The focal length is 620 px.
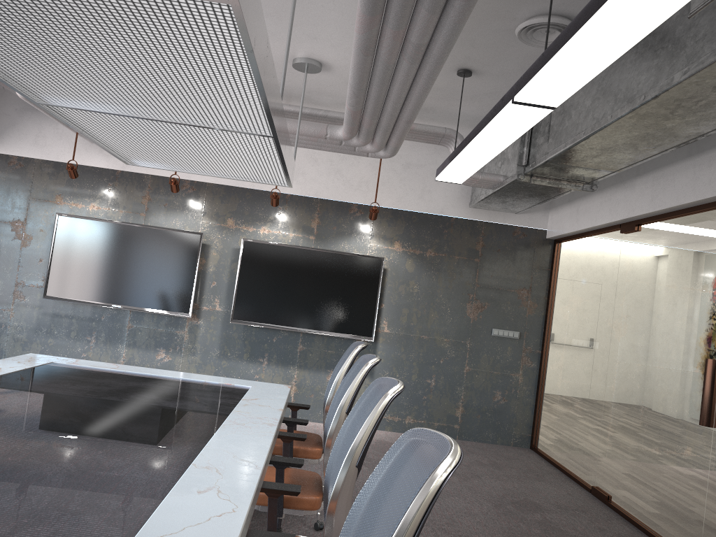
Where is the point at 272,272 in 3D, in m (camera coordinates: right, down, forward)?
(-0.96, 0.04, 6.94)

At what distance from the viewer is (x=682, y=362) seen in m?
4.45

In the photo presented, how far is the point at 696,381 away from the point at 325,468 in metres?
2.78

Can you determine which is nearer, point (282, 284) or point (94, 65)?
point (94, 65)

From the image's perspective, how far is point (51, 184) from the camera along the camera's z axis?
22.9 ft

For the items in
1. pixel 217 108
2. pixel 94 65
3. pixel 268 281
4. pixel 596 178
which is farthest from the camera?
pixel 268 281

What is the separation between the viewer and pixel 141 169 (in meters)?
7.03

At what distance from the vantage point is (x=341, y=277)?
6981 mm

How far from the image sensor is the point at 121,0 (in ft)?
6.64

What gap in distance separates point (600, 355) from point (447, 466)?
16.4 feet

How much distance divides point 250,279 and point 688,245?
434cm

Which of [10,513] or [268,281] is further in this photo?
[268,281]

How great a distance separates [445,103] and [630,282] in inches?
90.2

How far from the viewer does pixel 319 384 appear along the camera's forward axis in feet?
23.1

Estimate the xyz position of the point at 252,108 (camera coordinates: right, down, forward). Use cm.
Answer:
(-52, -79, 305)

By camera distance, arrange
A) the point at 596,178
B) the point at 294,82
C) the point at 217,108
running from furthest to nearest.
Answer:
1. the point at 294,82
2. the point at 596,178
3. the point at 217,108

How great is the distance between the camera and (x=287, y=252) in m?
6.96

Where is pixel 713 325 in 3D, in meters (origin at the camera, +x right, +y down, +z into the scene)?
(2.39, 0.38, 4.16)

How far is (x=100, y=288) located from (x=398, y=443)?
6044 millimetres

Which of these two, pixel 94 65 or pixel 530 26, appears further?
pixel 530 26

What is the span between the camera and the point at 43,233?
22.8 feet

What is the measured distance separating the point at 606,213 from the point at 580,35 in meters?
3.93

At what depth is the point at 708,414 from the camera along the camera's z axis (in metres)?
4.05
